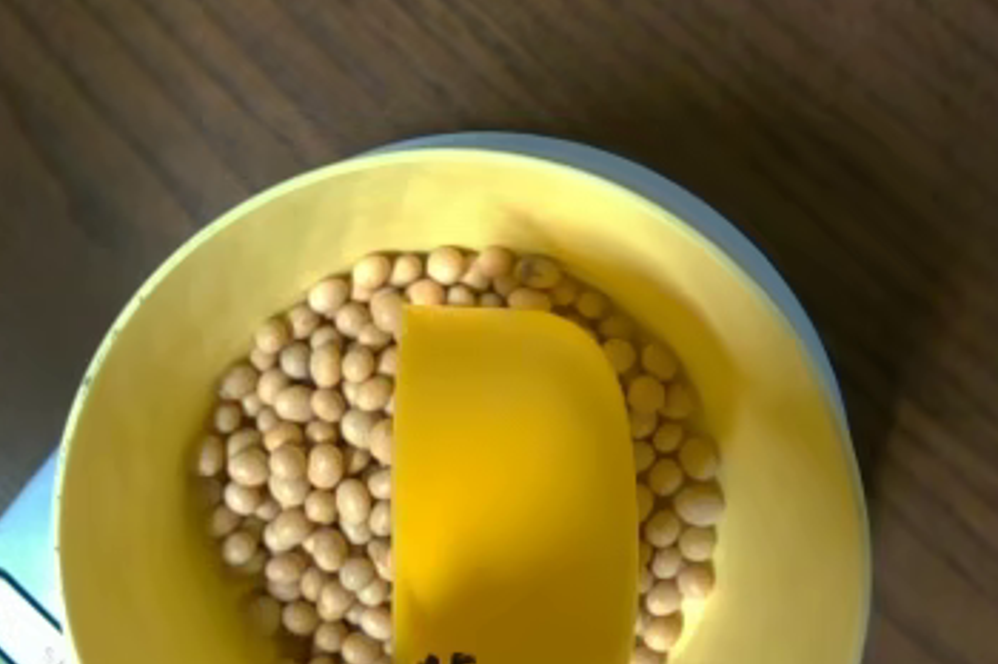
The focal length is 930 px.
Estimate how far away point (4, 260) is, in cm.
22.7
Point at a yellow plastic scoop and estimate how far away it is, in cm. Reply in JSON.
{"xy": [514, 497], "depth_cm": 11.5}
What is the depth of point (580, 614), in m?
0.116
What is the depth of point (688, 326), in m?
0.144
